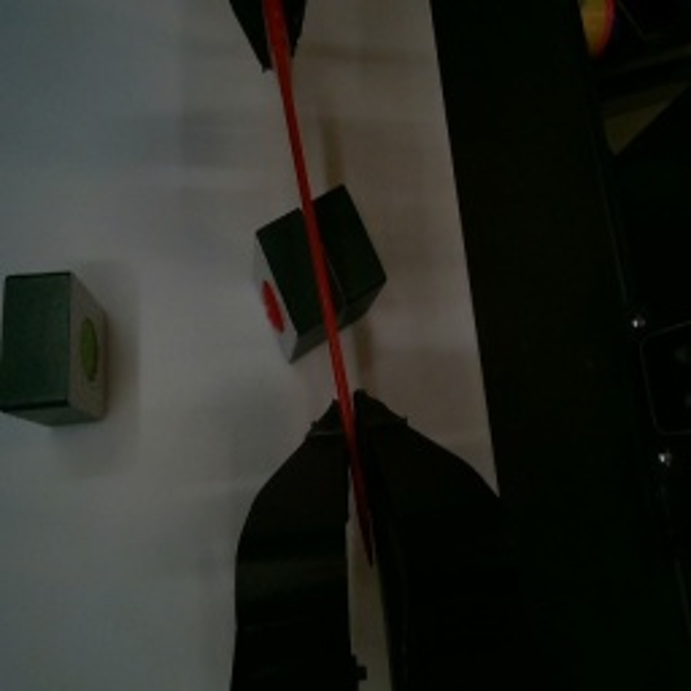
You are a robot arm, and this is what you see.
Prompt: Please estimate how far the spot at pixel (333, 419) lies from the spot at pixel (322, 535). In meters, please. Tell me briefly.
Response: Approximately 0.045 m.

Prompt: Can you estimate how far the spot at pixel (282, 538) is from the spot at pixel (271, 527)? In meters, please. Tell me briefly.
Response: ~0.004 m

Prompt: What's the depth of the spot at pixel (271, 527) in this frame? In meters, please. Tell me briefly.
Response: Around 0.076 m.

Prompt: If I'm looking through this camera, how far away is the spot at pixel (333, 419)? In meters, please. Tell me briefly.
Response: Around 0.118 m.

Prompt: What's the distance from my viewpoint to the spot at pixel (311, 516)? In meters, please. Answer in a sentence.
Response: I'd say 0.078 m.

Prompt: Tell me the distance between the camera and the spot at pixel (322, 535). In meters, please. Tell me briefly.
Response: Approximately 0.074 m.

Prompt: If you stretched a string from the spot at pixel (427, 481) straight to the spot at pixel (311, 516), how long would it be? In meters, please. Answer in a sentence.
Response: It comes to 0.025 m.

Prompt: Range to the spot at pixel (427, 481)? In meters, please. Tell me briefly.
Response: Maybe 0.085 m.

